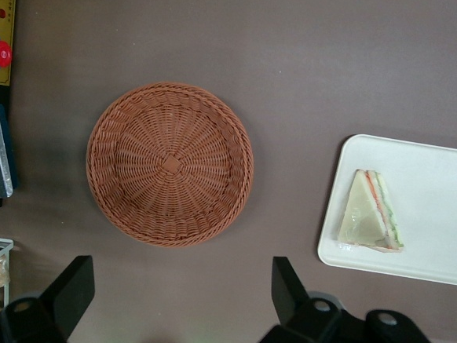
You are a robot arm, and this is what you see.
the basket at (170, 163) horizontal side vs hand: left
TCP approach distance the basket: 41 cm
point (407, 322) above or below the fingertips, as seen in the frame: below
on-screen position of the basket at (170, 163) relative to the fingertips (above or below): above
